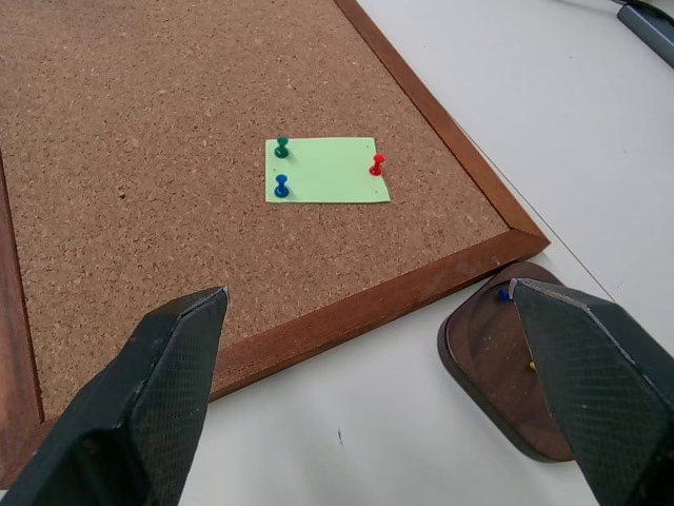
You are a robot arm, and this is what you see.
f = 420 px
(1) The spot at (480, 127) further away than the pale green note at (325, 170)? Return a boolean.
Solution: true
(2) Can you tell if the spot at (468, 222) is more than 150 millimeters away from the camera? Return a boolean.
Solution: true
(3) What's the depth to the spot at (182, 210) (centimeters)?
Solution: The spot at (182, 210) sits about 22.9 centimeters away.
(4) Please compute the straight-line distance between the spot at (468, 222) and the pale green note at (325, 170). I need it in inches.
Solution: 3.6 inches or so.
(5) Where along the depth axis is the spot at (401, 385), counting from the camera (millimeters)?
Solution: I'd say 213 millimeters.
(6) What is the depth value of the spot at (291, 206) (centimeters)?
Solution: Maybe 23.9 centimeters.
